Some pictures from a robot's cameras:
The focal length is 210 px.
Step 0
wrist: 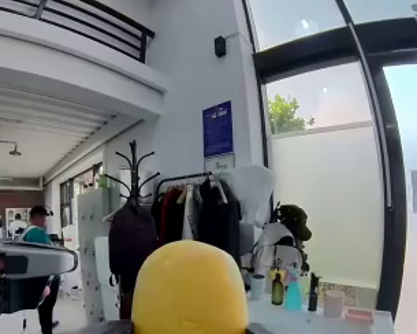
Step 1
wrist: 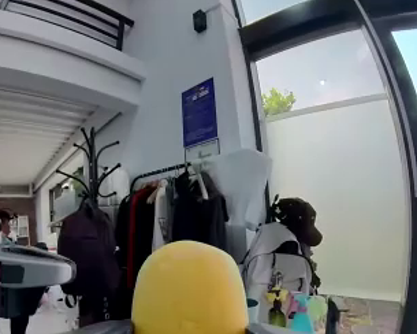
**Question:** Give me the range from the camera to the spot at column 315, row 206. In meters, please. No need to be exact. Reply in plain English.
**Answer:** Estimated at 1.3m.

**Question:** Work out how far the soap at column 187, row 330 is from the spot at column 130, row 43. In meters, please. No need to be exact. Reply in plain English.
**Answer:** ~2.9m

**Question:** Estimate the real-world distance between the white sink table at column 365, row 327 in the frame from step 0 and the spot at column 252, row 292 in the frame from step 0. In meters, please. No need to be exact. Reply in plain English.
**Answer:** Close to 0.5m.

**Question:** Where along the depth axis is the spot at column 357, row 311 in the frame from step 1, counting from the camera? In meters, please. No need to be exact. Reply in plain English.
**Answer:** Roughly 1.0m from the viewpoint.

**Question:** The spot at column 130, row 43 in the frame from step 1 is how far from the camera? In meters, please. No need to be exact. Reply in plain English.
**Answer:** Depth: 2.3m.

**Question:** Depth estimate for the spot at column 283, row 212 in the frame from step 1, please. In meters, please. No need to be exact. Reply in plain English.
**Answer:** About 1.0m.

